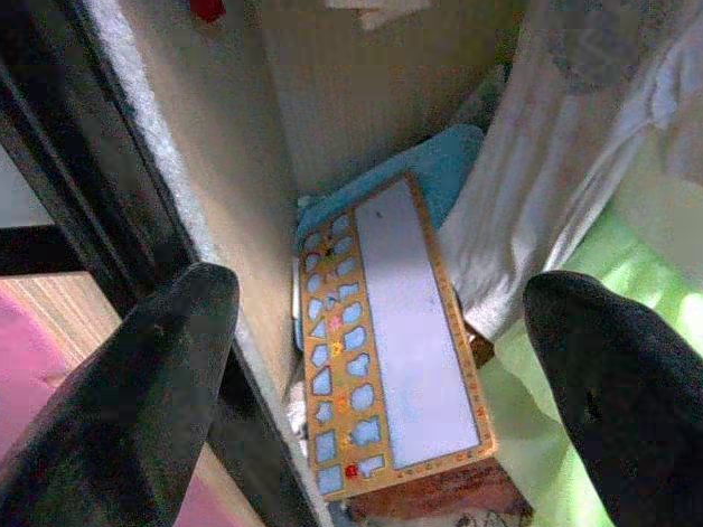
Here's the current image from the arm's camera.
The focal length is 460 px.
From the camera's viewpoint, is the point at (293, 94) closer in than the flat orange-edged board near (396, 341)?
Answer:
No
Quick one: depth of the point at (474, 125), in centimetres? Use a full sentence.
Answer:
The distance between the lens and the point at (474, 125) is 55.9 centimetres.
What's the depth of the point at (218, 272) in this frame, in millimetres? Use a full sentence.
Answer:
The estimated depth of the point at (218, 272) from the camera is 97 millimetres.
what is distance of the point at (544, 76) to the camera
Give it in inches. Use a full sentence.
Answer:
From the lens, the point at (544, 76) is about 15.1 inches away.
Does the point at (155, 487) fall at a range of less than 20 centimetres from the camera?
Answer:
Yes
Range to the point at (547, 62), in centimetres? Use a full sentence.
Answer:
The distance between the lens and the point at (547, 62) is 37.7 centimetres.
